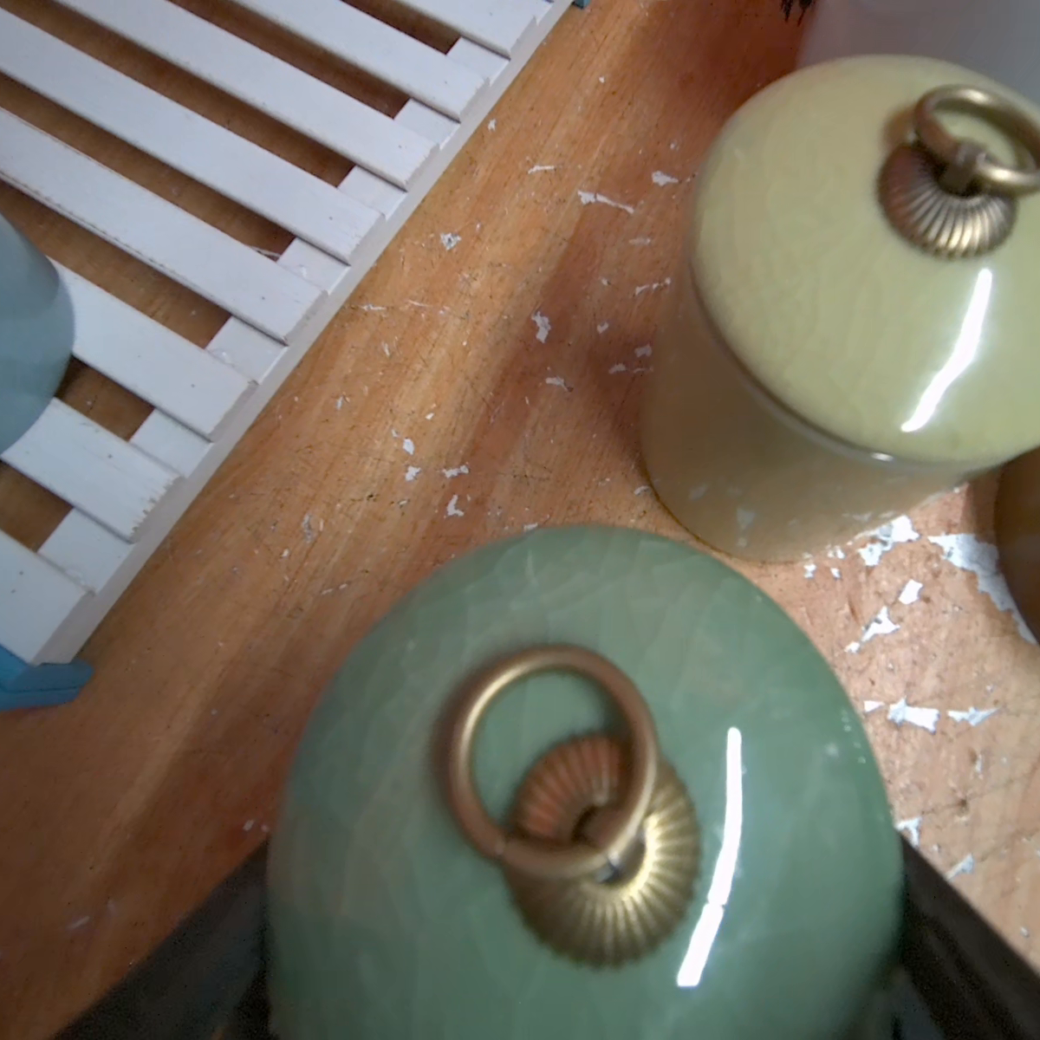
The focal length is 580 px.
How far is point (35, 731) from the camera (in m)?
0.150
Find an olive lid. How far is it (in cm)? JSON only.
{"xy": [938, 359], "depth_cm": 9.2}
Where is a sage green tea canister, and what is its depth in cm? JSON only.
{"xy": [672, 825], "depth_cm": 5.7}
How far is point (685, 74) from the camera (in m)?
0.225
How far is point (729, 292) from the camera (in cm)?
10.0
